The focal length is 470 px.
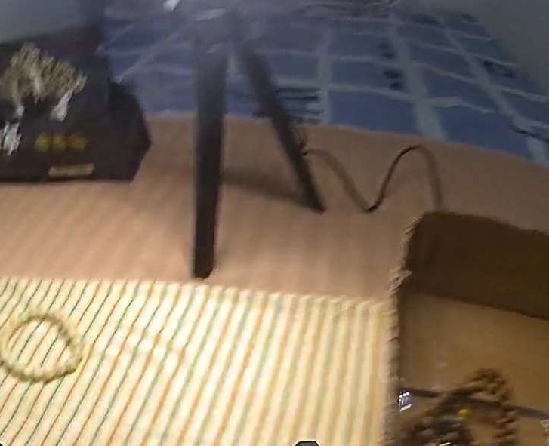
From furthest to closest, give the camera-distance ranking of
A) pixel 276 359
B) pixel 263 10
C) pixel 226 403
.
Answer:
1. pixel 263 10
2. pixel 276 359
3. pixel 226 403

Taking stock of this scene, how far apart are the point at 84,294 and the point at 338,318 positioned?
0.547 feet

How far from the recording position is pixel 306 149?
1.465ft

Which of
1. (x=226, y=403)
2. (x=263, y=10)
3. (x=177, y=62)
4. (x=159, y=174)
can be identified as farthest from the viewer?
(x=263, y=10)

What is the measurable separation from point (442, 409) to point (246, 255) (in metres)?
0.174

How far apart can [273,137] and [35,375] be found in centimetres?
32.4

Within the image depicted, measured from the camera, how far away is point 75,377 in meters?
0.238

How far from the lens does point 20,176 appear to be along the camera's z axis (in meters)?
0.411

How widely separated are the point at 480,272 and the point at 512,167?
23.4 centimetres

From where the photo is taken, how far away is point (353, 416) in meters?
0.227

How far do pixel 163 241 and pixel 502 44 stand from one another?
3.333 feet

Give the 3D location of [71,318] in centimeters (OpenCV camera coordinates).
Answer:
(-12.9, 6.0, 27.2)

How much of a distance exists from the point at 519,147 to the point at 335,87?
256 mm

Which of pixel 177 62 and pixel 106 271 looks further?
pixel 177 62

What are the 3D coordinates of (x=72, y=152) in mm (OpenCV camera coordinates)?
(-175, -69, 387)

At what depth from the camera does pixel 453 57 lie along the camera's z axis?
2.673ft

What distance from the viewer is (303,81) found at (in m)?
0.642

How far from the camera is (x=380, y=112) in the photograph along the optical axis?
0.562 metres

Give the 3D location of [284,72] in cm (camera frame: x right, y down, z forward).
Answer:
(2.4, -22.6, 67.4)

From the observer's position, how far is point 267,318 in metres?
0.278

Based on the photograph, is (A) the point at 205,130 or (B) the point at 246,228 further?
(B) the point at 246,228

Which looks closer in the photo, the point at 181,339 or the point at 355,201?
the point at 181,339

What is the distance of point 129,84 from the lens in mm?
631
